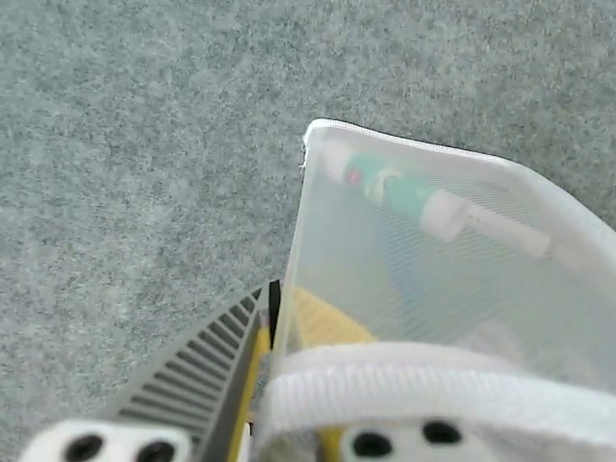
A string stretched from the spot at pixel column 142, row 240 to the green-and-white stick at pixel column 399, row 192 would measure 0.140 m.
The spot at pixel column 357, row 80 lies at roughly 0.230 m from the camera.
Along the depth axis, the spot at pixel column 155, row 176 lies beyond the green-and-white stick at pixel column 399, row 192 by 0.041 m.
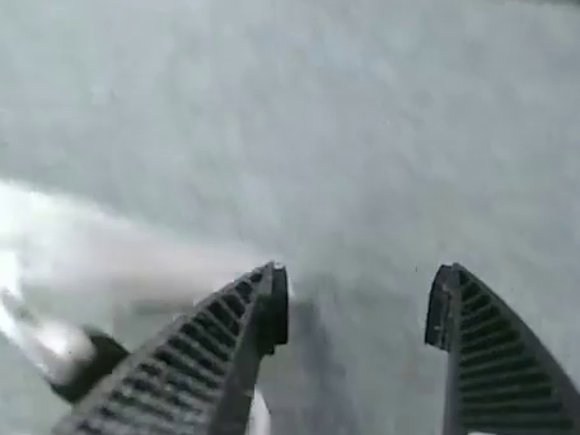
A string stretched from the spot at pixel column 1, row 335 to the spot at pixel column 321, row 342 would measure 0.185 m.
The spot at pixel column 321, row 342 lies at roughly 0.314 m from the camera.
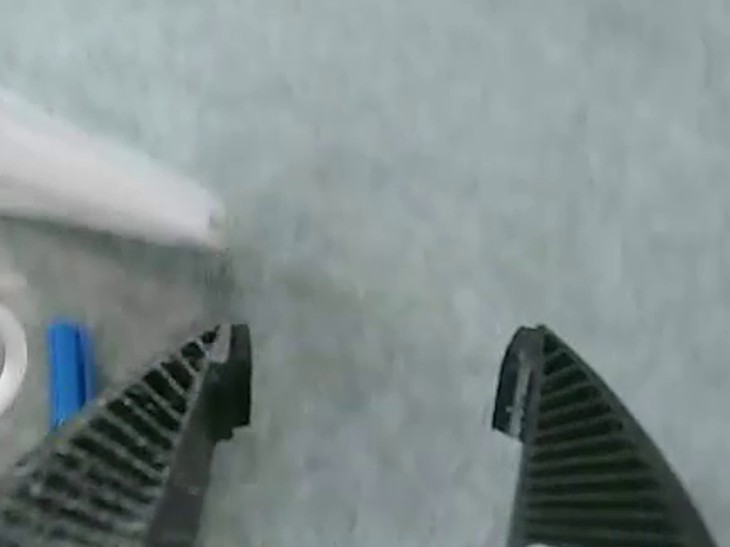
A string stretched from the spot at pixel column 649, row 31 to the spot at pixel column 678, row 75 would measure 0.029 m.
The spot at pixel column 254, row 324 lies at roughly 0.304 m from the camera.
